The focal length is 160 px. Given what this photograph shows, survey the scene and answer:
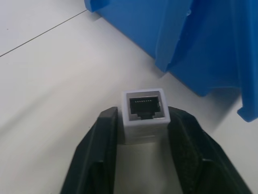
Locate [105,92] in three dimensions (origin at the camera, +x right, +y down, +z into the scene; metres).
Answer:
(-0.017, -0.004, 0.114)

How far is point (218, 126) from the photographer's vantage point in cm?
10.3

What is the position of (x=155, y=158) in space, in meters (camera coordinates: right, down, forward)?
(0.015, 0.035, 0.091)

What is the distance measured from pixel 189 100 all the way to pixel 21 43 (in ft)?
0.500

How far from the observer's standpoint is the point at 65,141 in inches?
3.79

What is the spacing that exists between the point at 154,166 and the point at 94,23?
13.7cm

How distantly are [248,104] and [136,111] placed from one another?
0.160ft

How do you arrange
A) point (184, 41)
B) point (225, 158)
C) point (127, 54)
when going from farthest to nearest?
1. point (127, 54)
2. point (184, 41)
3. point (225, 158)

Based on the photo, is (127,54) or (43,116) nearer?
(43,116)

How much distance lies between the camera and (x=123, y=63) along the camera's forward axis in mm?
128

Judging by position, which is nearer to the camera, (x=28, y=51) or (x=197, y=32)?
(x=197, y=32)

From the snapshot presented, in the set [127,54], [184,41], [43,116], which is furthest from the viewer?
[127,54]

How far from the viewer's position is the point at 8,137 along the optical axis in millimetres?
98

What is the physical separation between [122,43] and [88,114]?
7.2 cm

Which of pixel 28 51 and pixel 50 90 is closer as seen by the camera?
pixel 50 90

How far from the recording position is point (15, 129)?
0.100 metres

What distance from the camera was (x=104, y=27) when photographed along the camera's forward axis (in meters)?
0.150

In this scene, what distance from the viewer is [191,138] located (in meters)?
0.071

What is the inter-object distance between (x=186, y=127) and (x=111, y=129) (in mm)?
38

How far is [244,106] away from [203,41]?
0.113 ft

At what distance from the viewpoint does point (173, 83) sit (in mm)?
119

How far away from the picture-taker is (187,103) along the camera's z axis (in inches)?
4.37

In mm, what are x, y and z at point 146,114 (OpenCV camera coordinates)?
(8, 8, 75)
